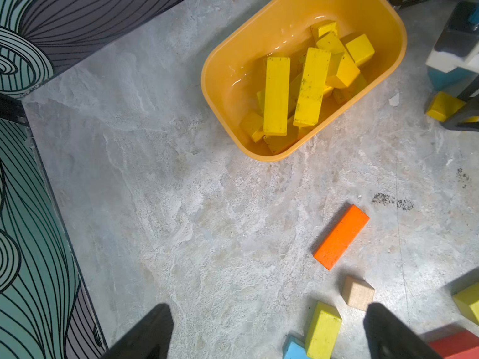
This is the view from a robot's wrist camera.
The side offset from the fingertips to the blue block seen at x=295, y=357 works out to four centimetres right.
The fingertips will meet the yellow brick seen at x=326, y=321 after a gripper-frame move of seven centimetres right, seventeen centimetres down and eleven centimetres forward.
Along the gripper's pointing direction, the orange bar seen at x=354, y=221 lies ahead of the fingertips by eighteen centimetres.
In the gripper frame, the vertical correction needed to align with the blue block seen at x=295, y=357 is twenty-three centimetres down.
